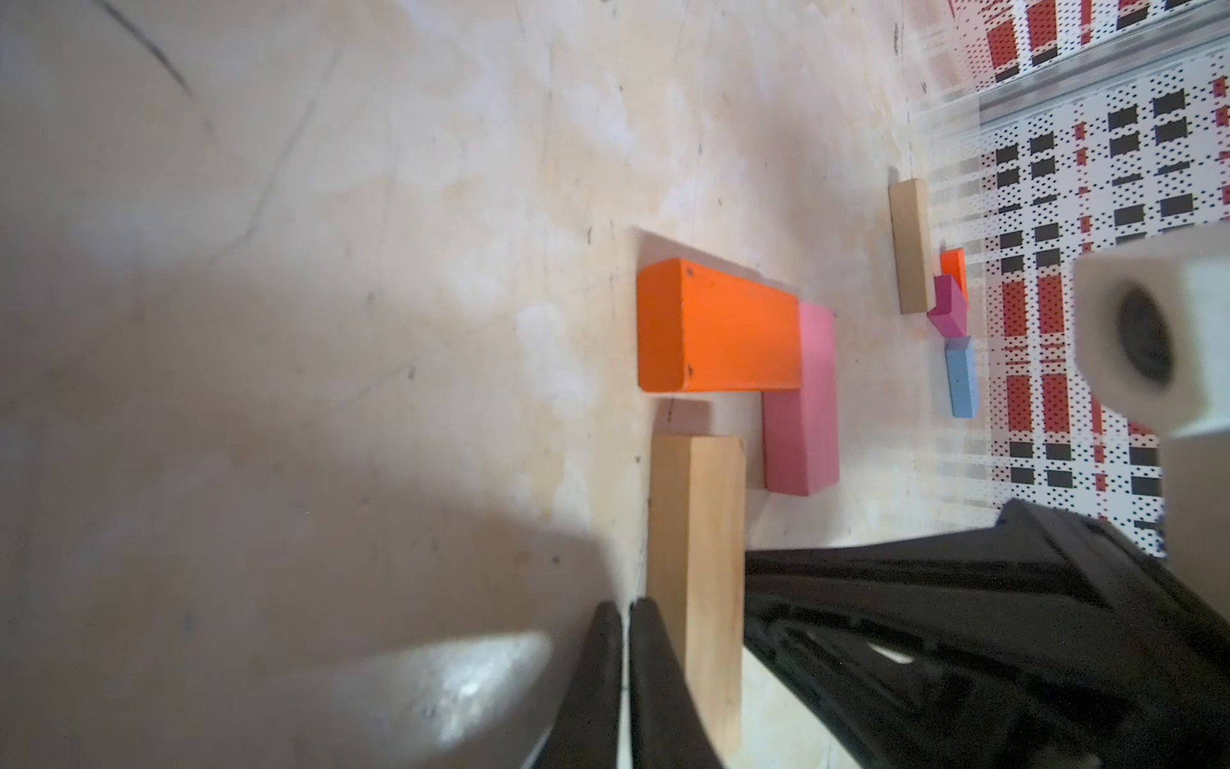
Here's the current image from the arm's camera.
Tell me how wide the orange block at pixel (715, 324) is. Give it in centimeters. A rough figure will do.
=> Something like 3 cm.
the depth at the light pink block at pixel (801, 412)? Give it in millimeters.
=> The light pink block at pixel (801, 412) sits about 141 mm away.
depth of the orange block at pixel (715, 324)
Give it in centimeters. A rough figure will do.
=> The camera is 11 cm from the orange block at pixel (715, 324).
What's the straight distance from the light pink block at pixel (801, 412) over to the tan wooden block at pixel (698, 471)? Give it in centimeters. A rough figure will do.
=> approx 6 cm
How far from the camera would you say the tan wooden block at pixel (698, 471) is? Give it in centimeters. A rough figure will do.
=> Close to 10 cm.
